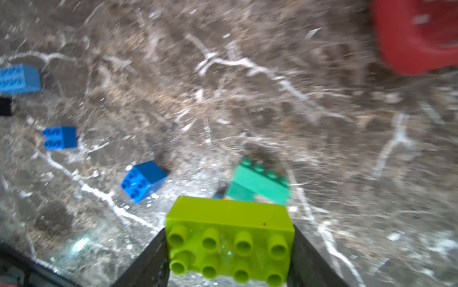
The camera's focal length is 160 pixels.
1. Say whether the arm needs to shift left or right to align with the dark blue square brick seen at <145, 177>.
The dark blue square brick seen at <145, 177> is positioned to the gripper's left.
2. What distance along the pointing axis separates the jaws from the dark blue square brick seen at <145, 177>?
The remaining forward travel before the fingers are even with the dark blue square brick seen at <145, 177> is 9.6 centimetres.
3. Determine whether the lime green oblong plastic brick seen at <239, 235> is within 5 centimetres of the end-effector fingertips.
yes
